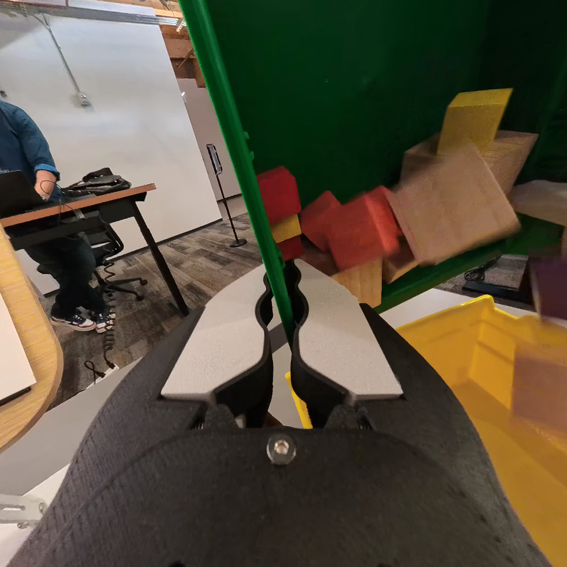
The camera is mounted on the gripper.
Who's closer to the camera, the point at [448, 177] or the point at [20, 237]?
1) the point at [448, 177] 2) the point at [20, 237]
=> 1
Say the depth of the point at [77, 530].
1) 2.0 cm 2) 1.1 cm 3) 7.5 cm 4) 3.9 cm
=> 4
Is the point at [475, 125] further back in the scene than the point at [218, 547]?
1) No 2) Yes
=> 2
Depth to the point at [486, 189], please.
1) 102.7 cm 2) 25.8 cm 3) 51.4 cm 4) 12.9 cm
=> 4
